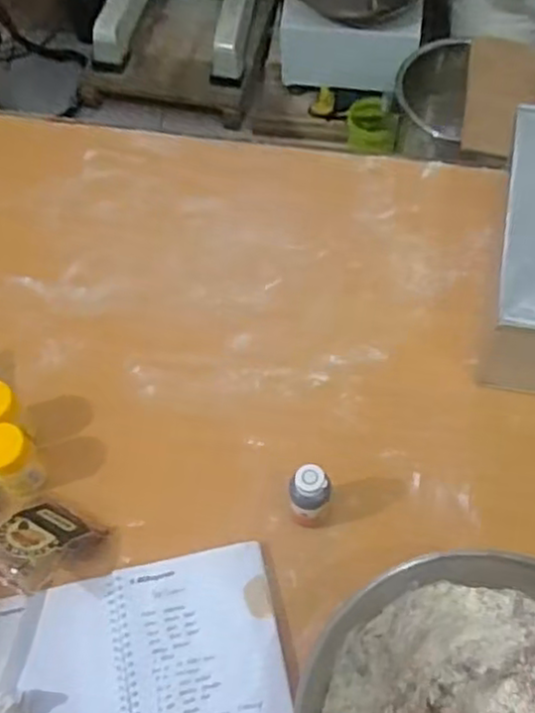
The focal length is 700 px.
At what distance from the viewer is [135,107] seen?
2.106 m

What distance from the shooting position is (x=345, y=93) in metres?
1.892

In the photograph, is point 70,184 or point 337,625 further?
point 70,184

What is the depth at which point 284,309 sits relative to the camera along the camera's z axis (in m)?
0.756

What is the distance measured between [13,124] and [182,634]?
642mm

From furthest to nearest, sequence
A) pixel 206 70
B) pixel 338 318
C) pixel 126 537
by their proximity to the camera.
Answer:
pixel 206 70
pixel 338 318
pixel 126 537

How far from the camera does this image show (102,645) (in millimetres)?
571

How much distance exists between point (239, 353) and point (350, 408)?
129 mm

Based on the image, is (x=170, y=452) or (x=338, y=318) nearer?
(x=170, y=452)

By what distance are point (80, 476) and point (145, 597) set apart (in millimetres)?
137

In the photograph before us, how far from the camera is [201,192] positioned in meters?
0.834

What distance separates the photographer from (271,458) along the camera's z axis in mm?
659

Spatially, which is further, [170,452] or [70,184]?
[70,184]

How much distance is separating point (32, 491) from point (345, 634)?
13.18 inches

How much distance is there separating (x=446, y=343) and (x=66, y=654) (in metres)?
0.469

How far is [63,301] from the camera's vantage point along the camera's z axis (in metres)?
0.778

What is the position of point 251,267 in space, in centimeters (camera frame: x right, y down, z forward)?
(-1.5, -8.6, 78.4)

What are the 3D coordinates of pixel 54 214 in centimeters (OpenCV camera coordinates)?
(-23.5, -14.5, 84.2)

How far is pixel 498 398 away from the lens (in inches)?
26.79

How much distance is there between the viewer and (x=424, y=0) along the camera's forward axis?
183.9 cm

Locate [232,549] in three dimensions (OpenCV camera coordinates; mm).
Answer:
(-31, 178, 609)

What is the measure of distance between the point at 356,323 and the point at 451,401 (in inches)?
5.14

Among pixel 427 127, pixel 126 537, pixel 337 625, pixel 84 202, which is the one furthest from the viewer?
pixel 427 127
